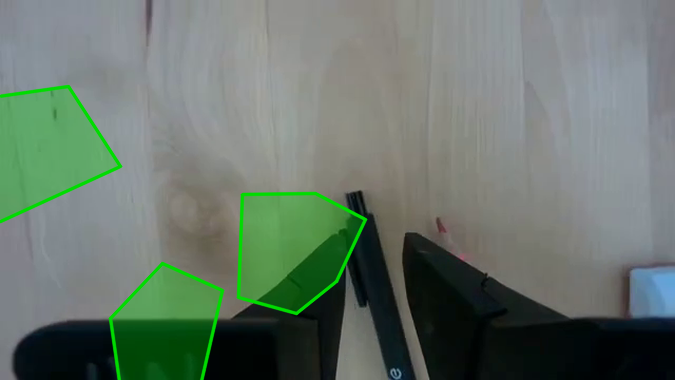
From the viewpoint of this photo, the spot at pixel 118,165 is 126 mm away.
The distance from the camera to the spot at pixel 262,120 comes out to 126 mm.
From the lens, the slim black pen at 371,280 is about 124 mm away.
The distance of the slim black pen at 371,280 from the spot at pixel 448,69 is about 83 mm.
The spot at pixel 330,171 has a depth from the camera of 127 mm.
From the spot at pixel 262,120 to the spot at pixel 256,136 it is 6 mm.
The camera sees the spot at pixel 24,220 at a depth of 126 mm.
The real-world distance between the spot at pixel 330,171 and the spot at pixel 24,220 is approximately 115 mm.
